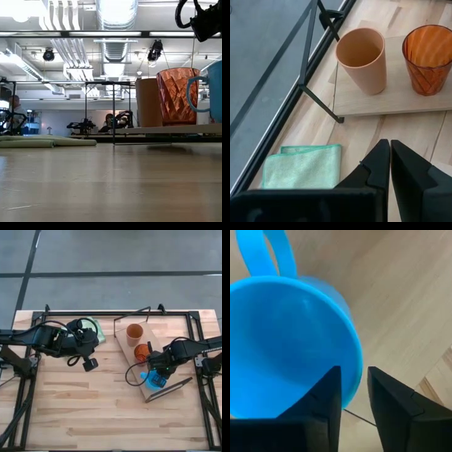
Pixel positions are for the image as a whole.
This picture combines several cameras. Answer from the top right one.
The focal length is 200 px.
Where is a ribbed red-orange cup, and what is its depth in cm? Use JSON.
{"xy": [430, 58], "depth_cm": 39.2}
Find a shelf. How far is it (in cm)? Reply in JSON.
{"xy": [444, 102], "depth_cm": 39.4}
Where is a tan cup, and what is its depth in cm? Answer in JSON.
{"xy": [363, 58], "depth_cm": 39.3}
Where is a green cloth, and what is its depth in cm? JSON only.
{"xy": [305, 165], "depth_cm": 44.2}
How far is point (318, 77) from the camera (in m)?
0.542
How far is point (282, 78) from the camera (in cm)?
175.5
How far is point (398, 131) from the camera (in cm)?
43.8
